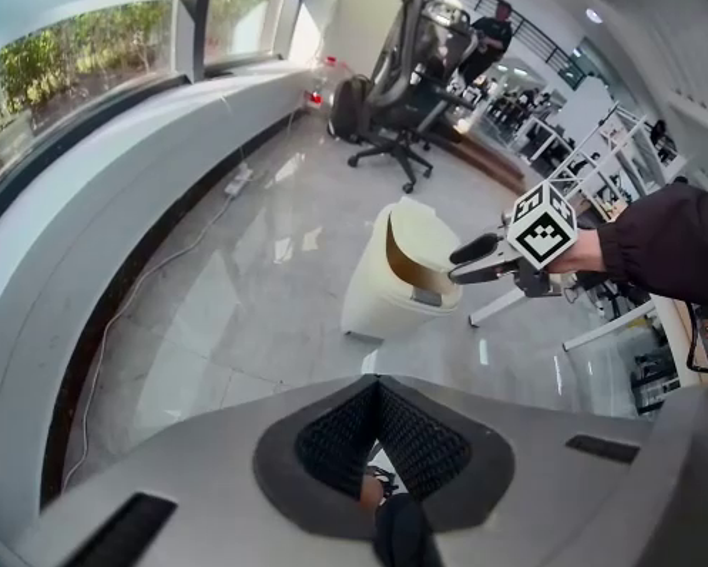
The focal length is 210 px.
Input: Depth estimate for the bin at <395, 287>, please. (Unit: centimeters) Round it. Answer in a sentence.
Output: The bin at <395, 287> appears at a camera distance of 39 centimetres.
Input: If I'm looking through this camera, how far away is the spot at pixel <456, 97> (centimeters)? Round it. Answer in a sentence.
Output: The distance between the lens and the spot at pixel <456, 97> is 75 centimetres.
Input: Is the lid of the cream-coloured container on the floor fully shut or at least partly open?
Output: Partly open
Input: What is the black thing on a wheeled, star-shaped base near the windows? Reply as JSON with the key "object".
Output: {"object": "office chair"}
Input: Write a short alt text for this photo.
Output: Hand-held gripper reaching for a bin in an office
